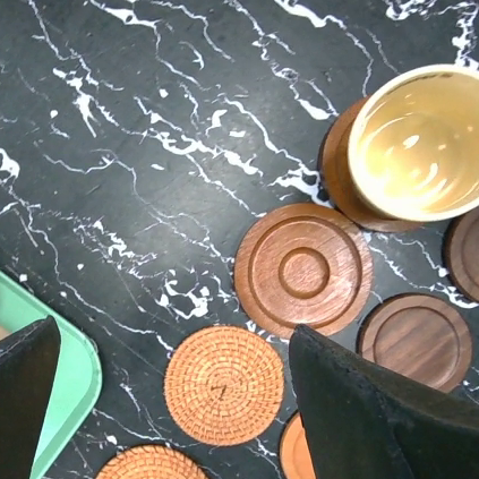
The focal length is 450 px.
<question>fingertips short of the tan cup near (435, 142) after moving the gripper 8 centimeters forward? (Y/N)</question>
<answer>Y.</answer>
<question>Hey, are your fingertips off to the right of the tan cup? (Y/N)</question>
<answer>N.</answer>
